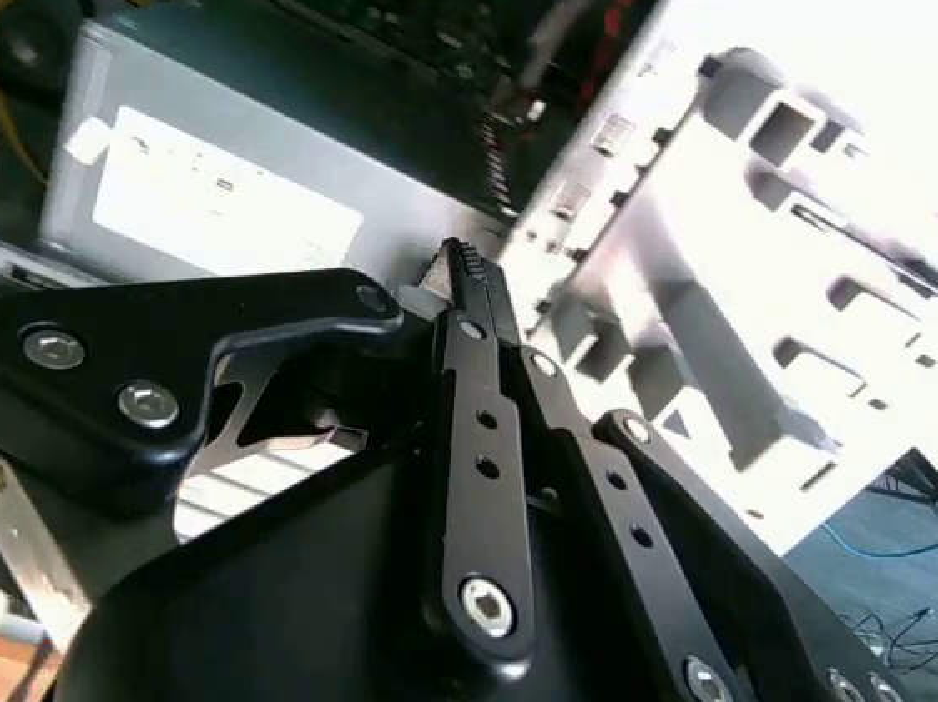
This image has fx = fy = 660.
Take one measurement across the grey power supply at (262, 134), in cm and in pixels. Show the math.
Real size ≈ 16.2 cm
Edges: (62, 132), (479, 138)
Size in the image = √((479 − 62)² + (138 − 132)²) = 417 px
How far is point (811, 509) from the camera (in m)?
0.490
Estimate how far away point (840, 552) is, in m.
1.767
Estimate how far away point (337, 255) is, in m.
0.223
